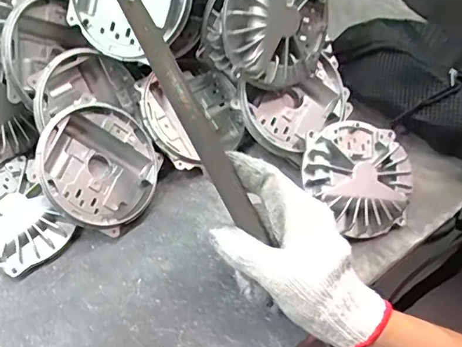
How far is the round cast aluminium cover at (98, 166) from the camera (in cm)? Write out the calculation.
Opposite edges: (99, 102), (100, 231)
Real size ~ 11.6 cm
Apparent size = sqrt((100 - 99)**2 + (231 - 102)**2) = 129 px
Focal length ~ 460 px
Distance = focal length * real size / apparent size = 460 * 11.6 / 129 = 41.4 cm
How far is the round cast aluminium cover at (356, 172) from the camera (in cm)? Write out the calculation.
Opposite edges: (356, 120), (356, 240)
Real size ~ 11.2 cm
Apparent size = 240 - 120 = 120 px
Distance = focal length * real size / apparent size = 460 * 11.2 / 120 = 42.9 cm
